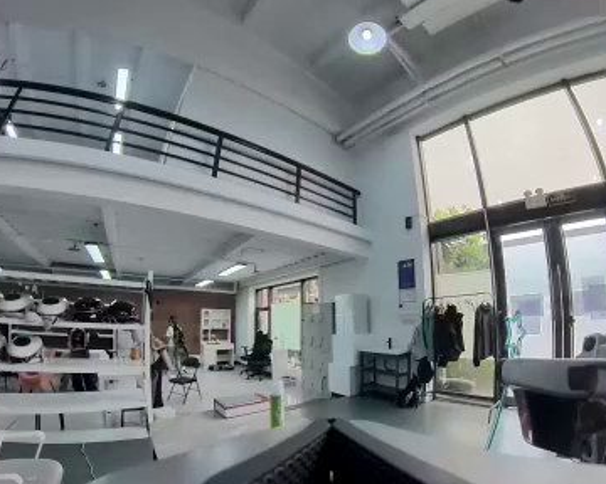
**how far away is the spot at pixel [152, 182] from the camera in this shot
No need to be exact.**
around 102 inches

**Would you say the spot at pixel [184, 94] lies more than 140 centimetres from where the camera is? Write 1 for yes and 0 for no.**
1

